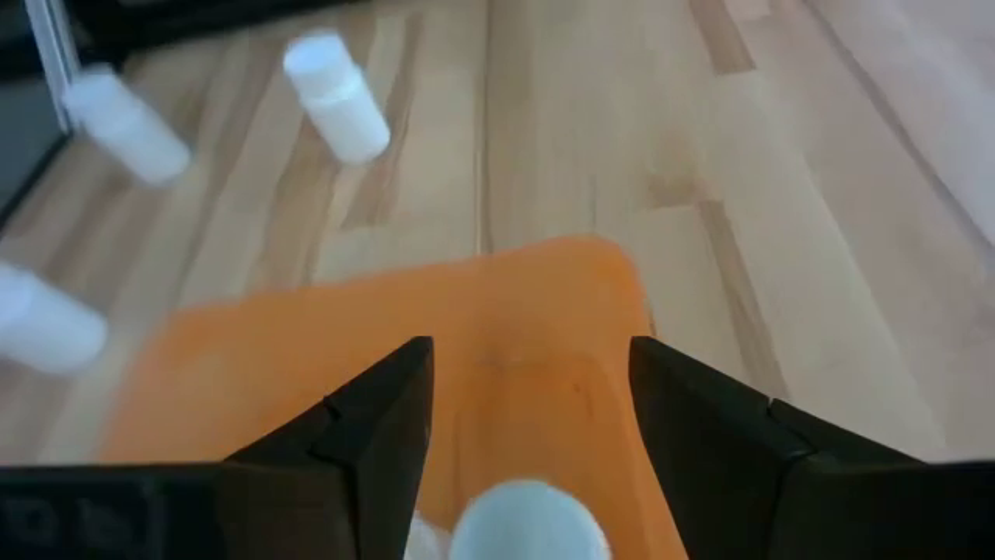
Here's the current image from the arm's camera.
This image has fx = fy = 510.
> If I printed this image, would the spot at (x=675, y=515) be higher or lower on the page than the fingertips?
lower
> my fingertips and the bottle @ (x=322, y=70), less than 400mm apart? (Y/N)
Y
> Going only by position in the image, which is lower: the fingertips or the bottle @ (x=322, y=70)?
the fingertips
